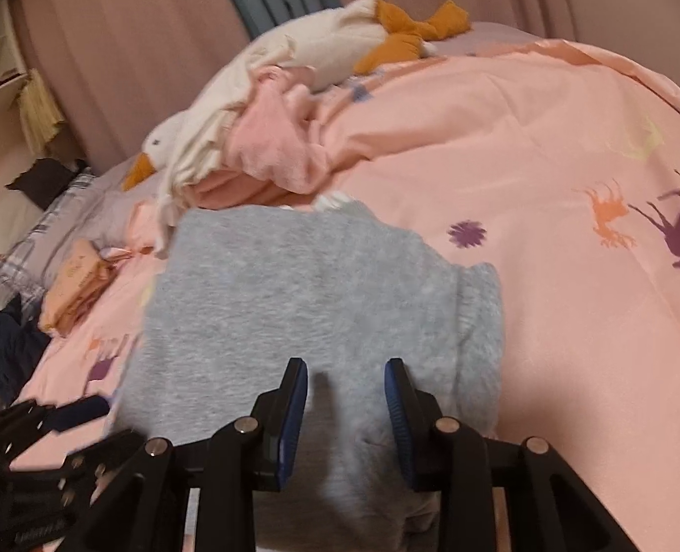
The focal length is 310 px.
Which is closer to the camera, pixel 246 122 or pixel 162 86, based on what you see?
pixel 246 122

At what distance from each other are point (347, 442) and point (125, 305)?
390 mm

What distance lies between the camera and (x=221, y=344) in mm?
164

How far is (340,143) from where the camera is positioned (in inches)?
12.93

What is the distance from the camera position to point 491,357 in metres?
0.115

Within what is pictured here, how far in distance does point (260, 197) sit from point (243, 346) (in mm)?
246

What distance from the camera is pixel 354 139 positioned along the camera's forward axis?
12.80 inches

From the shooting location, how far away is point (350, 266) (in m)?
0.166

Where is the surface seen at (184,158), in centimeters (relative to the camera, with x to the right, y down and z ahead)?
(-17.6, -13.5, 29.2)

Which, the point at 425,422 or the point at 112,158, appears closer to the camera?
the point at 425,422

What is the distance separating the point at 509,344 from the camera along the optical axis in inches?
5.11

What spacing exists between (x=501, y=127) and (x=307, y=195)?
9.31 inches

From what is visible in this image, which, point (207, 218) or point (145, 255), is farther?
point (145, 255)

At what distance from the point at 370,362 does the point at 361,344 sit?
0.035 feet

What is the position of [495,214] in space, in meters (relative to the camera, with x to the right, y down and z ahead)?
(0.111, -0.045, 0.194)

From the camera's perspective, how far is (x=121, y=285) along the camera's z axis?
39.7 centimetres

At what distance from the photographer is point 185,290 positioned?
195 millimetres

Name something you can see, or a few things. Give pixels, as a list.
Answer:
- plaid pillow (28, 243)
